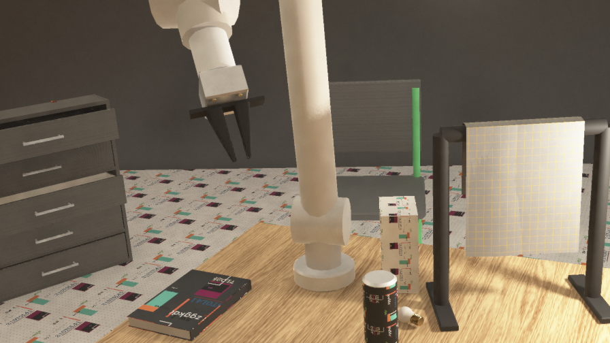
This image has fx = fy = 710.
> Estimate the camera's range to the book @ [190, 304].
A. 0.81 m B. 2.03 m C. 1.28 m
C
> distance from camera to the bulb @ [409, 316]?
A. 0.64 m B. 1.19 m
B
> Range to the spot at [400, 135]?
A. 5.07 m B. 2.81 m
B
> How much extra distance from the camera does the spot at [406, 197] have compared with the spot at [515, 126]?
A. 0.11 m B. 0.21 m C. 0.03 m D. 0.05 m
B
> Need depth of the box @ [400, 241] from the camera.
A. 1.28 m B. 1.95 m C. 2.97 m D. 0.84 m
A
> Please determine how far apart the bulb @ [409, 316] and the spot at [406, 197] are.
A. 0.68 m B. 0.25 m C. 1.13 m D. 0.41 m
B
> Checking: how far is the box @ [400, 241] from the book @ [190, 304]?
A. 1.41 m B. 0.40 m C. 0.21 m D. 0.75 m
B
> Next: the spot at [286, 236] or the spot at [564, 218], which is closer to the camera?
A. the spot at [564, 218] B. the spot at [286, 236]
A
